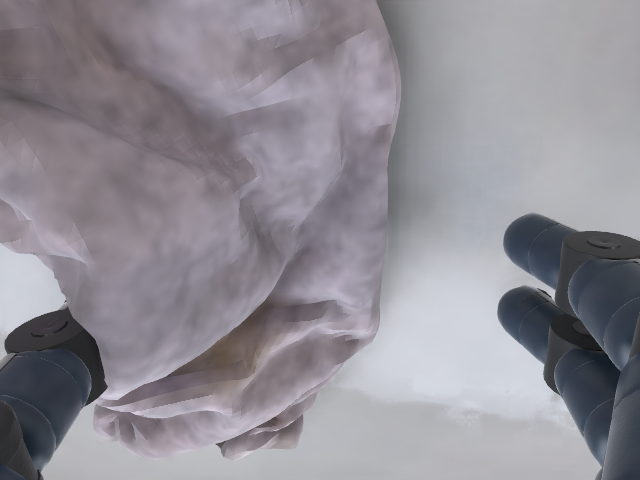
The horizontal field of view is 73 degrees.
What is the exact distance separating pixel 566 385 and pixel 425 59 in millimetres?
97

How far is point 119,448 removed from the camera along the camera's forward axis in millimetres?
257

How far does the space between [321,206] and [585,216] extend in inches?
4.18

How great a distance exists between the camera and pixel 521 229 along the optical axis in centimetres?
11.6

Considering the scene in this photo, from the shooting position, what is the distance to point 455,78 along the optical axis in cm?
13.5

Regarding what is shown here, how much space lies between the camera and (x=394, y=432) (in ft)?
0.845

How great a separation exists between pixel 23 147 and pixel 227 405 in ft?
0.345

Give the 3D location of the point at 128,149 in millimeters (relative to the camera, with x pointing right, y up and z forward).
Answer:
(-42, 20, 96)

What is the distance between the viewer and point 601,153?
152 millimetres

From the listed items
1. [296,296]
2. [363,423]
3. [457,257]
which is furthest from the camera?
[363,423]

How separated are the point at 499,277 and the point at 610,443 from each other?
136 millimetres

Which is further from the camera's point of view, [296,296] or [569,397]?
[296,296]

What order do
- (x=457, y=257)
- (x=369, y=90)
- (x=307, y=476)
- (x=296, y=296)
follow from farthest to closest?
(x=307, y=476) > (x=457, y=257) > (x=296, y=296) > (x=369, y=90)

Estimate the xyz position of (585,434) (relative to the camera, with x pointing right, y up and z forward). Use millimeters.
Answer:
(54, -40, 88)

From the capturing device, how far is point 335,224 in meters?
0.139

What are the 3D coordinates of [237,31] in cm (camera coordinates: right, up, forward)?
(-1.9, 4.8, 10.0)

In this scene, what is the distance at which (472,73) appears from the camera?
134 millimetres

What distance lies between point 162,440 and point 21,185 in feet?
0.432

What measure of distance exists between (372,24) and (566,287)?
0.079 m

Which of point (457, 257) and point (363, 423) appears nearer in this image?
point (457, 257)

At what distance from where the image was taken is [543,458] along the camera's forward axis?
28.3 cm

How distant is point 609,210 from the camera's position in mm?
167

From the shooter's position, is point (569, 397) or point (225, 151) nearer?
point (569, 397)
